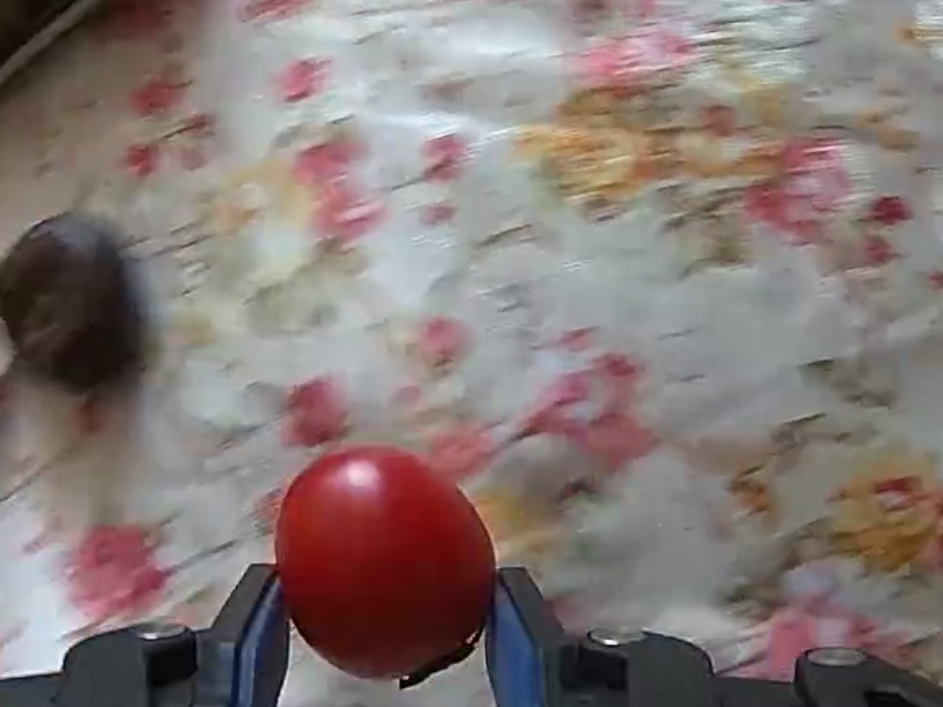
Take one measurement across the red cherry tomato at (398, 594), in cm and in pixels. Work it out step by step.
True size ≈ 3.4 cm
Edges: (325, 455), (439, 671)
Size in the image = √((439 - 325)² + (671 - 455)²) = 244 px
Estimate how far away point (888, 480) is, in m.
0.179
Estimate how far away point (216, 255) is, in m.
0.228
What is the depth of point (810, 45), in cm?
20.6
